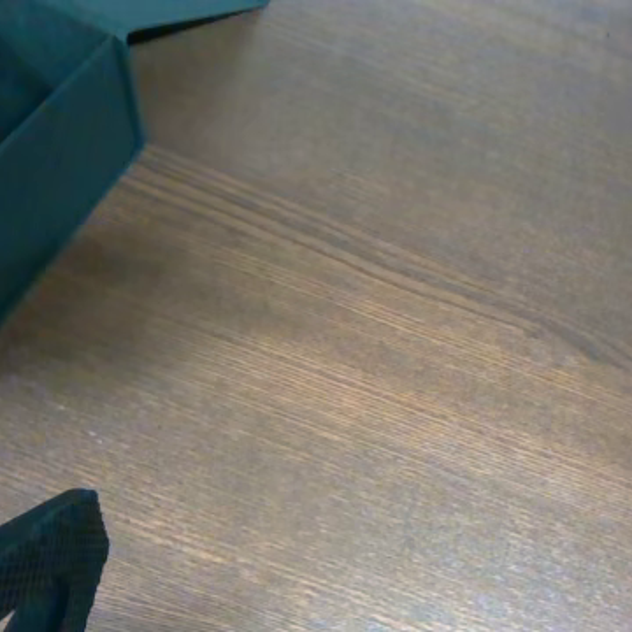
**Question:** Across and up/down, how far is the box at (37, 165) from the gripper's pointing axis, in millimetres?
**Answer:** left by 163 millimetres; up by 24 millimetres

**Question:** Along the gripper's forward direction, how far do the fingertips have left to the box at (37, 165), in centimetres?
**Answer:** about 20.1 centimetres

